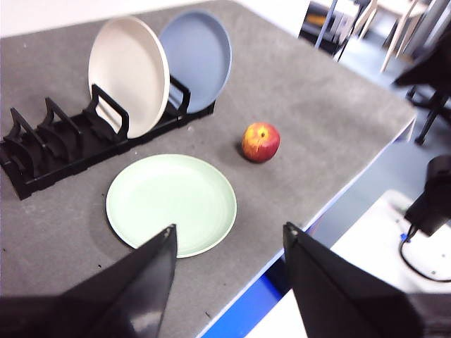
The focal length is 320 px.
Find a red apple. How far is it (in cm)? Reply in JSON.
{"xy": [261, 141], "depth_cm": 59.5}
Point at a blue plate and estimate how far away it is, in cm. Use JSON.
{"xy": [197, 56], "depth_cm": 65.9}
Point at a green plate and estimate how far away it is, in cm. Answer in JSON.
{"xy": [172, 203], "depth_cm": 52.2}
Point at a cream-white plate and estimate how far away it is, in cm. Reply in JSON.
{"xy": [128, 74], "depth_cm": 58.6}
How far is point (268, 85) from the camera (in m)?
0.84
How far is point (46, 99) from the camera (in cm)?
52.5
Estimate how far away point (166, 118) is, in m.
0.65
